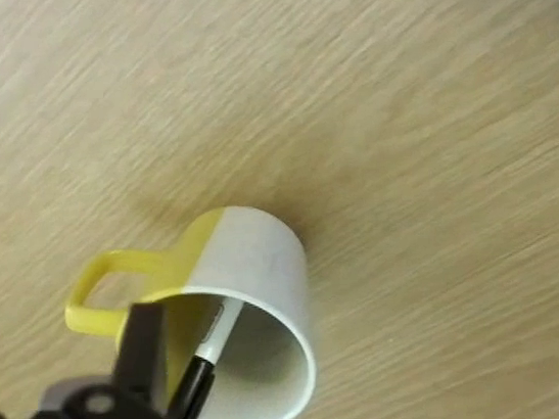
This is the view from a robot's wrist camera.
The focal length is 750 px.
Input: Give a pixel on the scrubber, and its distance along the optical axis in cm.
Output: Not in frame.
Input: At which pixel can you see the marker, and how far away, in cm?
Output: (x=204, y=361), 38.0 cm
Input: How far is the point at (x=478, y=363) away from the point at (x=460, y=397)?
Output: Roughly 3.1 cm.
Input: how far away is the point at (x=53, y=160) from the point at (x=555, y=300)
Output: Roughly 29.9 cm.
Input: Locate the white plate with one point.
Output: No white plate visible.
